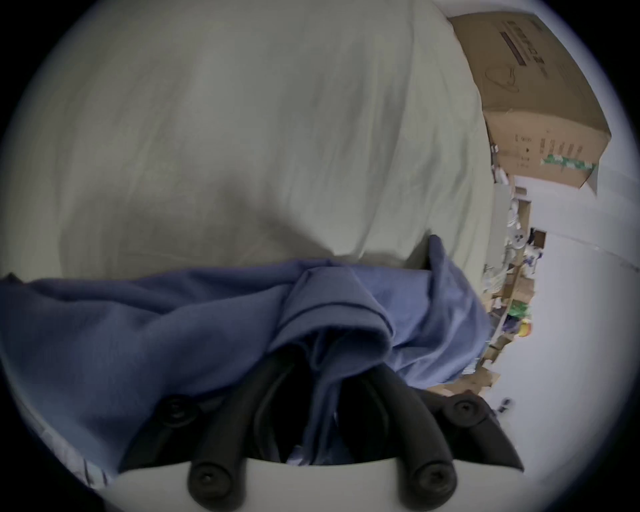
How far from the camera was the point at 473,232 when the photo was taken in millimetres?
281

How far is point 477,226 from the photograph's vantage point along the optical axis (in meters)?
0.294
